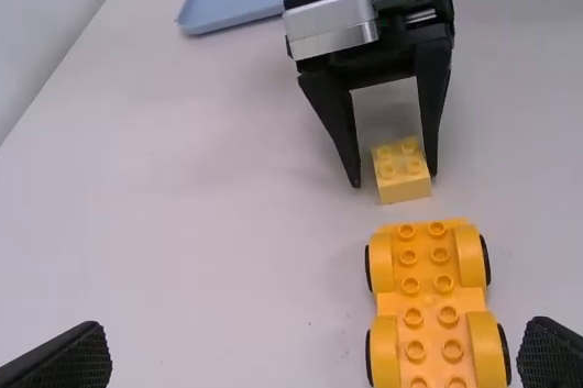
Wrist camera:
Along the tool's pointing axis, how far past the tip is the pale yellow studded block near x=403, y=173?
176 mm
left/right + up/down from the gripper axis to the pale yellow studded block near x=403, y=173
56 mm to the right and 37 mm down
